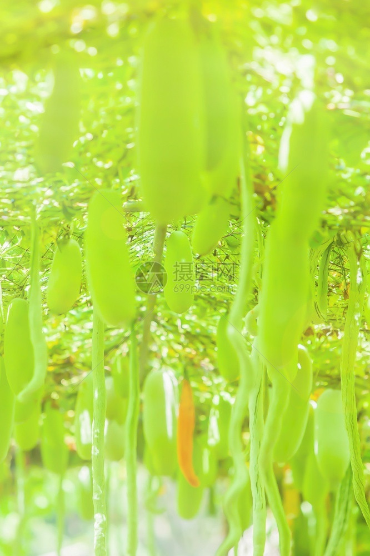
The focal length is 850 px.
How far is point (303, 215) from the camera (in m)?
1.737
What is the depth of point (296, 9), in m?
1.716
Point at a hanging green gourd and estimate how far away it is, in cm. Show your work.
Position in the image: (171, 122)
Endpoints: (166, 17), (173, 219)
Span in pixels = sqrt((173 - 166)^2 + (219 - 17)^2) = 202 px
Physical span ≈ 39.4 cm
Distance = focal length * physical span / span in pixels = 850 * 39.4 / 202 = 165.8 cm
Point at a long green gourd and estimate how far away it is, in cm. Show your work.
Position in the image: (294, 231)
Endpoints: (276, 367), (311, 93)
Span in pixels = sqrt((311 - 276)^2 + (367 - 93)^2) = 276 px
Physical span ≈ 57.3 cm
Distance = focal length * physical span / span in pixels = 850 * 57.3 / 276 = 176.5 cm
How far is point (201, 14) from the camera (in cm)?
170.9
